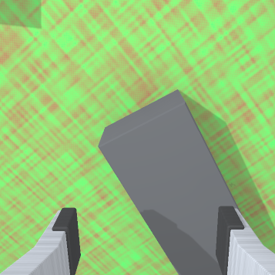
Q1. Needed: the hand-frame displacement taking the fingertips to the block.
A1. Go 0.014m right, 0.005m up and 0.039m forward.

